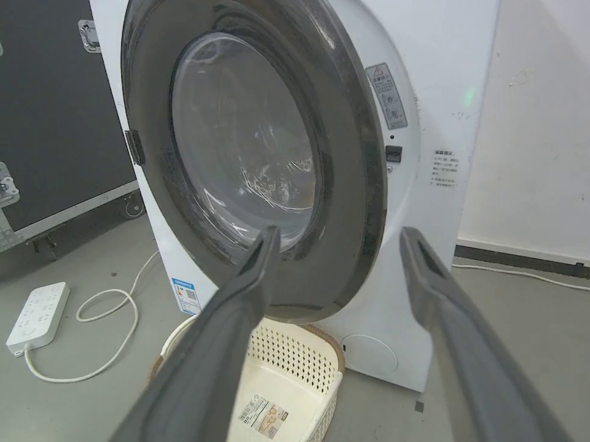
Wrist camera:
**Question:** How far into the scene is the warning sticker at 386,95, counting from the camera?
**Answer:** The camera is 36.5 centimeters from the warning sticker at 386,95.

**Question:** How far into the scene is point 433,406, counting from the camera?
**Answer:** The camera is 55.3 centimeters from point 433,406.

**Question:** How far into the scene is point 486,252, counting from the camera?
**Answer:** The camera is 89.3 centimeters from point 486,252.

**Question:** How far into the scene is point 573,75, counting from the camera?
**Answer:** The camera is 61.6 centimeters from point 573,75.

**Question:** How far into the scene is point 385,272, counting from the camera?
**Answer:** The camera is 46.1 centimeters from point 385,272.

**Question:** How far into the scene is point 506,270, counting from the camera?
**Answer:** The camera is 85.9 centimeters from point 506,270.

